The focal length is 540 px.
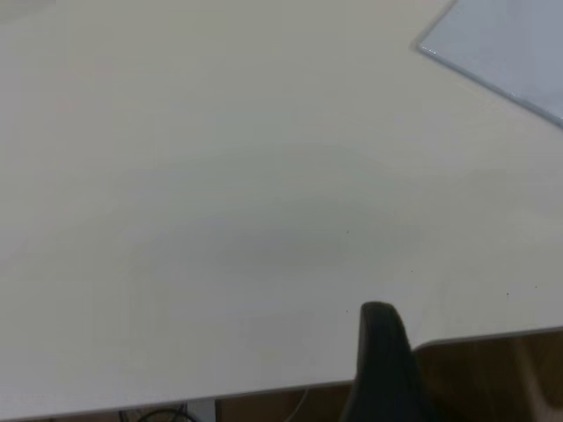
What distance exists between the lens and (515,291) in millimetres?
477

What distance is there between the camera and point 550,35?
59.2cm

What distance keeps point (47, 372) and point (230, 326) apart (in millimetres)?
159

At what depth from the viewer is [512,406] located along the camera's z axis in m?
1.15

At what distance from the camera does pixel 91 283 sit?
496 mm

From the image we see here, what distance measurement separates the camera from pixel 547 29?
0.60 metres

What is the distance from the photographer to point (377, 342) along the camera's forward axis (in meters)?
0.10

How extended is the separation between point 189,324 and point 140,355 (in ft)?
0.16

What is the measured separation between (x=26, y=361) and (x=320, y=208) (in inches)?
11.52

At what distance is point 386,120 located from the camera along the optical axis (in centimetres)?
55.7

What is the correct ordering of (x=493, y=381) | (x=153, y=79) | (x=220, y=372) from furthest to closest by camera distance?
(x=493, y=381) > (x=153, y=79) > (x=220, y=372)

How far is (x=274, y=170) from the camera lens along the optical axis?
53.8 centimetres

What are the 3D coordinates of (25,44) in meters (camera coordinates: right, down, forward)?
(-0.299, -0.198, 0.619)

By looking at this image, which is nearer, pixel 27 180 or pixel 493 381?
pixel 27 180

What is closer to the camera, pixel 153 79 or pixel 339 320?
pixel 339 320

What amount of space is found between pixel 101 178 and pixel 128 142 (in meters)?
0.05

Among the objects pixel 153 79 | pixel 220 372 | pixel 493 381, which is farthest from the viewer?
pixel 493 381

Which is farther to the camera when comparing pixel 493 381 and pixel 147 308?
pixel 493 381

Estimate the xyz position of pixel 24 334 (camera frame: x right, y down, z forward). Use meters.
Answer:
(-0.231, 0.103, 0.478)

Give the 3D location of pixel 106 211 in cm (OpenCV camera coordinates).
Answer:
(-17.6, -0.6, 52.6)

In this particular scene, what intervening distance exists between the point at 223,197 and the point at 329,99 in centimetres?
15.6

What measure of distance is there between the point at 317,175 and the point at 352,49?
0.16m

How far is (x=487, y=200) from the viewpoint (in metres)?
0.52
